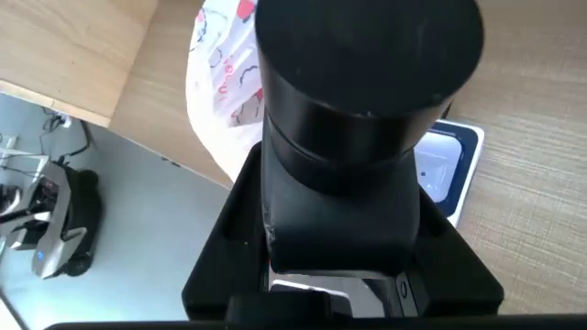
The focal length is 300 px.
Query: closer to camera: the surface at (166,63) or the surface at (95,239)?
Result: the surface at (166,63)
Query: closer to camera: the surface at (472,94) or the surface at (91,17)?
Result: the surface at (472,94)
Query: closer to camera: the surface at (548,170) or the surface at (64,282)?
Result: the surface at (548,170)
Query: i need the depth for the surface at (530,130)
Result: around 31.6 centimetres
